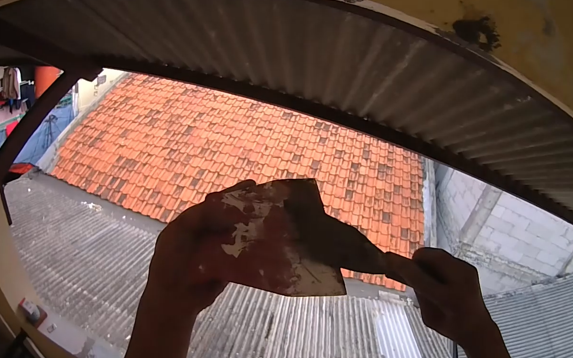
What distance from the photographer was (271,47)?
30.77 inches

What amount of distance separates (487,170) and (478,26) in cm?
110.2

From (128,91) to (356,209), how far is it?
5.49 m

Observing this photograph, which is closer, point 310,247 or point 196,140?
point 310,247

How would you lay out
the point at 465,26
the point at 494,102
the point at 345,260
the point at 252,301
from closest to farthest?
the point at 345,260
the point at 465,26
the point at 494,102
the point at 252,301

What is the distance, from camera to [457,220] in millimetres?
4554

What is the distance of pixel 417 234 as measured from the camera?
4.44 metres

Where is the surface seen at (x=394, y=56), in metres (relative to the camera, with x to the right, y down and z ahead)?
(0.251, -0.291, 0.622)

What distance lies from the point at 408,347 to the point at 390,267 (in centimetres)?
323.9

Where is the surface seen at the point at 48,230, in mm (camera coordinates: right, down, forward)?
(-3086, 592, 2853)

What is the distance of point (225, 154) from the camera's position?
4.83 m

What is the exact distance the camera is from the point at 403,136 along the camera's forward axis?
1.23 meters

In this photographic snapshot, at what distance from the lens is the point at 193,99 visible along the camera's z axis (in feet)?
18.86

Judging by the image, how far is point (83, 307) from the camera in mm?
2052

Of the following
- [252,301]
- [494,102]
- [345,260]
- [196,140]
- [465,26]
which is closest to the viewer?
[345,260]

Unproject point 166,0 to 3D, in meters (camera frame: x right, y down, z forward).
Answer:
(-0.307, -0.462, 0.613)

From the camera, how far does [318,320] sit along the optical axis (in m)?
3.03

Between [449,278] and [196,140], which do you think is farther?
[196,140]

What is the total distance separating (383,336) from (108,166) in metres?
4.78

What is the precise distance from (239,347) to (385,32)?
8.751 ft

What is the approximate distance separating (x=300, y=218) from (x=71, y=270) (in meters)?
3.36

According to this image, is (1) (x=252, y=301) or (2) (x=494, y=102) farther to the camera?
(1) (x=252, y=301)

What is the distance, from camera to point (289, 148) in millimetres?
5143
